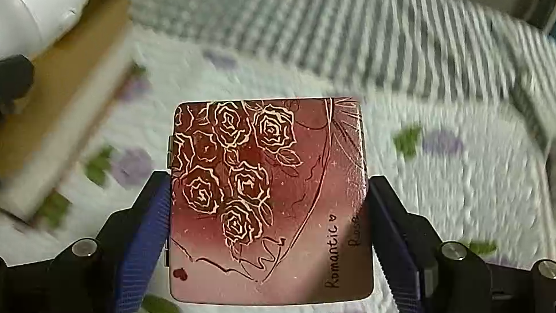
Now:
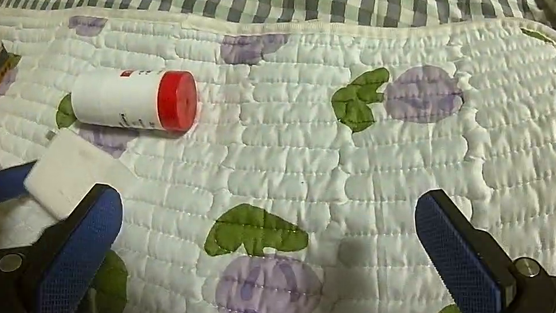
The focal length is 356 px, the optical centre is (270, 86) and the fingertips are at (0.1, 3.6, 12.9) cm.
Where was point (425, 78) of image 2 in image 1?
[442, 134]
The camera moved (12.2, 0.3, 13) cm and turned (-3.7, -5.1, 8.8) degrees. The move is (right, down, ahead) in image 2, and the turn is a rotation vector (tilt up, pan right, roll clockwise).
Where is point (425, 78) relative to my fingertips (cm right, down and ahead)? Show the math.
Same point in image 1: (442, 134)
Lens distortion: too large to triangulate
Estimated depth ≈ 18.4 cm
Right of the camera ≈ 8.6 cm
Down from the camera ≈ -0.4 cm
From the fingertips = (right, down, depth) - fingertips = (8.6, -0.4, 18.4) - (0.1, 3.6, 12.9) = (8.5, -4.0, 5.5) cm
Between the fingers? no
